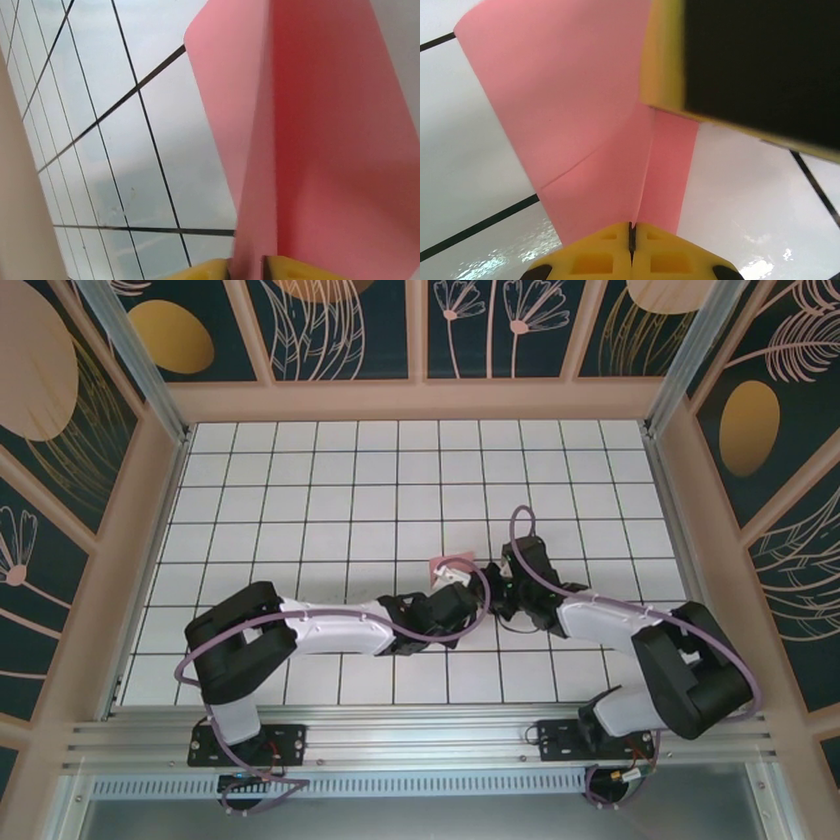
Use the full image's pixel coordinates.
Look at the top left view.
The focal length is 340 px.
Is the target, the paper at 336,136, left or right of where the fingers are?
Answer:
Pretty sure it's right.
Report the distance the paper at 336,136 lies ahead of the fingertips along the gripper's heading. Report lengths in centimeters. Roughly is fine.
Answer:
The paper at 336,136: 4 centimeters.
